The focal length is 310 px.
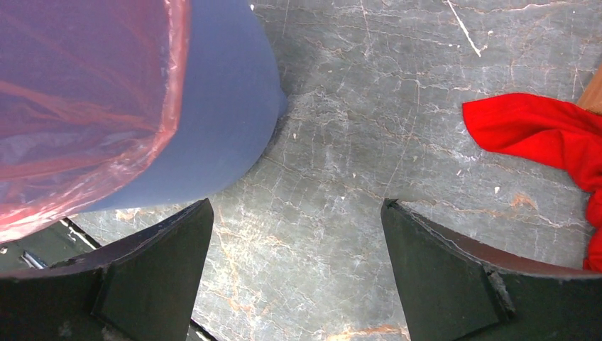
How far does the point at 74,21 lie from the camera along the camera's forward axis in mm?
83

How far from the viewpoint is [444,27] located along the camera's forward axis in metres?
0.287

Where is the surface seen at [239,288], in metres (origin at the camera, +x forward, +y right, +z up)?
(0.314, -0.061, -0.120)

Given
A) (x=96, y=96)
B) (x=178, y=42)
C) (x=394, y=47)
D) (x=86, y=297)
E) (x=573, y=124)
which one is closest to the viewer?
(x=86, y=297)

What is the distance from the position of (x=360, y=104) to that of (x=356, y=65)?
40 mm

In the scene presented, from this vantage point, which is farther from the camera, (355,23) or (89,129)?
(355,23)

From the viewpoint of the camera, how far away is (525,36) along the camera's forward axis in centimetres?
26.8

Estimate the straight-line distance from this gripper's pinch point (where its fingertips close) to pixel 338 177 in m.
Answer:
0.155

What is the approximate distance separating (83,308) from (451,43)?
324 mm

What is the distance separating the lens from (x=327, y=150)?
0.998 ft

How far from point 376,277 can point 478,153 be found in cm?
14.3

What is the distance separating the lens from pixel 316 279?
0.295 metres

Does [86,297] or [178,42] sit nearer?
[86,297]

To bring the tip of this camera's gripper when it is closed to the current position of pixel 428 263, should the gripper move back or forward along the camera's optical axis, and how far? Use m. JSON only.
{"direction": "back", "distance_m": 0.053}

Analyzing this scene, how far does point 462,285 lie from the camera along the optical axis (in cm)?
7.6

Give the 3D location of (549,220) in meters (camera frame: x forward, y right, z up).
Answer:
(0.250, 0.206, -0.040)

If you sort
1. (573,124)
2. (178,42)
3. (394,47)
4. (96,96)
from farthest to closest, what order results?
(394,47) > (573,124) > (178,42) > (96,96)

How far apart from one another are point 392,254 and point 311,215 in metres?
0.171

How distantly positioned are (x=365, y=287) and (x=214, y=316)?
160 mm

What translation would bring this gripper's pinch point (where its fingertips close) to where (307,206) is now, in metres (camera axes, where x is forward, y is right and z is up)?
(0.155, 0.009, -0.018)

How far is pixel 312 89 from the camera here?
1.031ft

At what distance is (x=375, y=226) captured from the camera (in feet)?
0.936

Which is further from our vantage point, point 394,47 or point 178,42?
point 394,47

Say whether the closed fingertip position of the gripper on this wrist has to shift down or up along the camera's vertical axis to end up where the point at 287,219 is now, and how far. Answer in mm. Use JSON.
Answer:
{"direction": "down", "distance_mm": 32}

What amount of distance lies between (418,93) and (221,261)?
0.848 ft

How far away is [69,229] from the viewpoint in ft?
1.240

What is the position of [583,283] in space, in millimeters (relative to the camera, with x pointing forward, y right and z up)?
(44, 41, -16)
